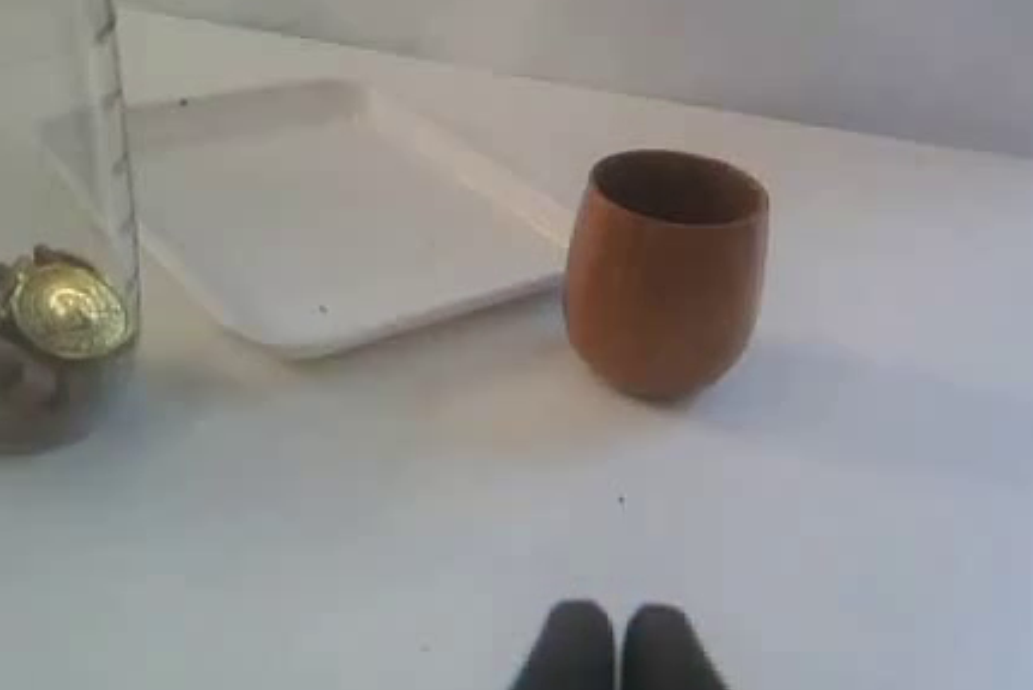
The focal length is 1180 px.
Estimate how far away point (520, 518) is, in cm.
38.1
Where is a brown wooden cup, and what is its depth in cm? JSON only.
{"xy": [669, 248], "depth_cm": 39.8}
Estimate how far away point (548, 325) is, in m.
0.483
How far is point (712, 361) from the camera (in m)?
0.429
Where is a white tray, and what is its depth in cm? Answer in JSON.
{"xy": [315, 212], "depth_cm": 53.8}
